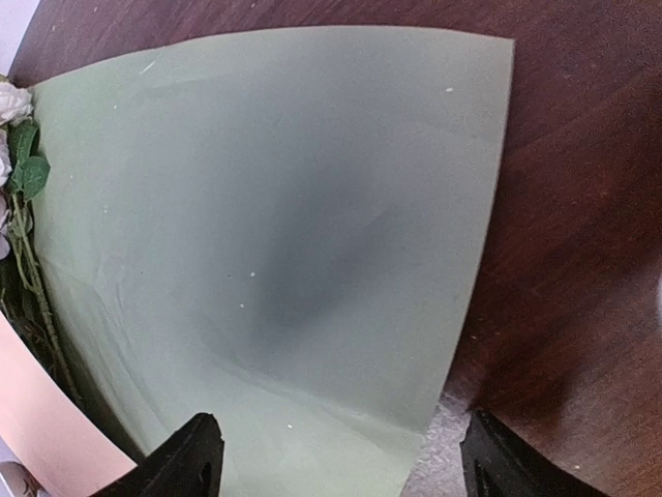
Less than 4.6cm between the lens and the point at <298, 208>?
no

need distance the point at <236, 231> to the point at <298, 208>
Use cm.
2.7cm

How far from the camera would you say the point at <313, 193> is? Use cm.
11.1cm

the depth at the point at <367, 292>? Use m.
0.108m

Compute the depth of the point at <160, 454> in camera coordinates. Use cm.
6.6cm

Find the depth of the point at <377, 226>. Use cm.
10.4cm

